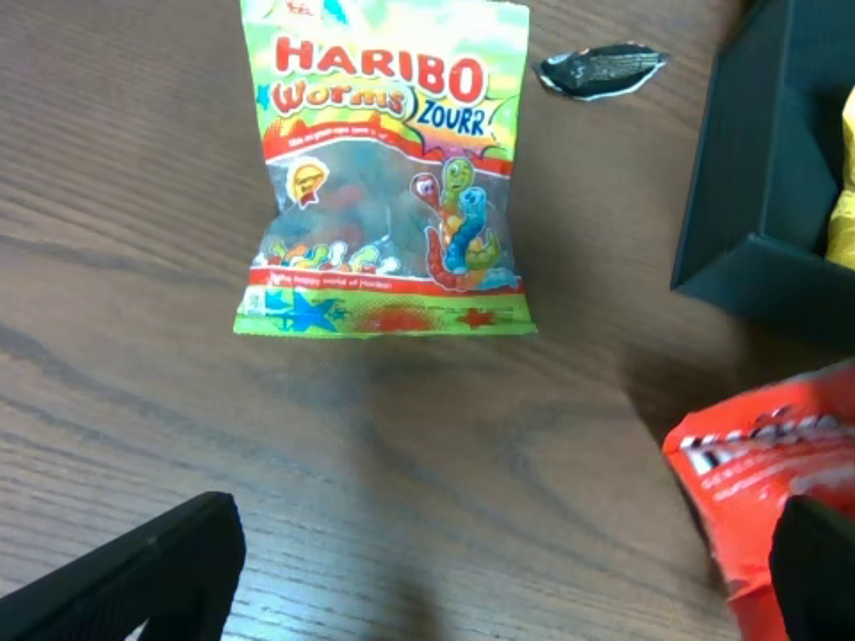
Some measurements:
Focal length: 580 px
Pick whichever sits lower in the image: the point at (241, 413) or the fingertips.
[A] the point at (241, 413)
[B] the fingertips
B
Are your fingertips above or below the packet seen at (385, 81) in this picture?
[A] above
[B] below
B
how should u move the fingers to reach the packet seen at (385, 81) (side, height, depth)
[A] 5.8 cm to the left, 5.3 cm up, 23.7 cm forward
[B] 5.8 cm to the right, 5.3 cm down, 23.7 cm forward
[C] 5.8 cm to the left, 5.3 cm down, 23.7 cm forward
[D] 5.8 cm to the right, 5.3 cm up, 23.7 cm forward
A
